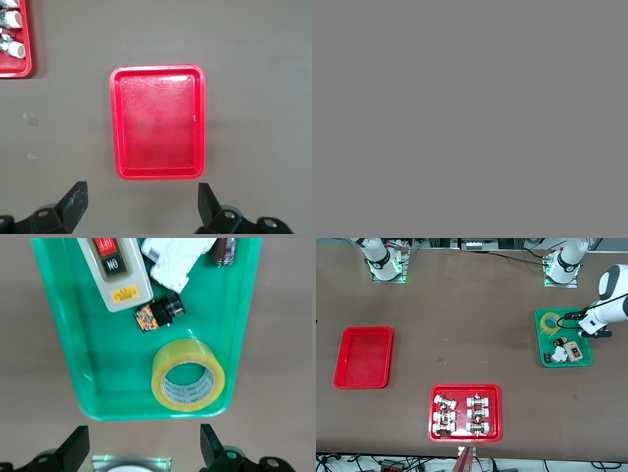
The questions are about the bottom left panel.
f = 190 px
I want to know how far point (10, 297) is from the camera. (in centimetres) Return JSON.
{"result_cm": 26.9}

